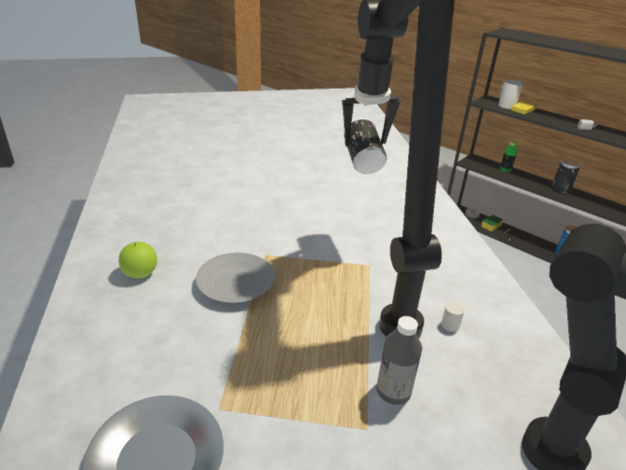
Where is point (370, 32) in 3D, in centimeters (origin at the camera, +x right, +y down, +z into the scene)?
(10.0, -35.7, 90.0)

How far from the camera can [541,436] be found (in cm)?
80.7

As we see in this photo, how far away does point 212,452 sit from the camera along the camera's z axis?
77.3 centimetres

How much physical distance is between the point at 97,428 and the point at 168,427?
0.381 feet

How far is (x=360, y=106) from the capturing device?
207.5 cm

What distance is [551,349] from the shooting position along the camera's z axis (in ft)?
3.330

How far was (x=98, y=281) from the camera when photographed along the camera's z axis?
111.0 centimetres

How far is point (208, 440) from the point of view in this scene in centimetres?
79.2

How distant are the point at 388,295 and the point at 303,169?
617 millimetres

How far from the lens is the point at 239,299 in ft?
3.483

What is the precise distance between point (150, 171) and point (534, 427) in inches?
48.28

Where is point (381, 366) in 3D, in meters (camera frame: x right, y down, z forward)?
(0.116, 0.222, 0.869)

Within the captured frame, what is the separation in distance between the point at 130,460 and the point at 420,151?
665 mm

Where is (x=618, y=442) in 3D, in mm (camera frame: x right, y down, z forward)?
(494, 336, 852)

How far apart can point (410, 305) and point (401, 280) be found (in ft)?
0.191

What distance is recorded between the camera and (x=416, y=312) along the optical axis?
1.000 meters

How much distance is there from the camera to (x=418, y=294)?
37.84 inches
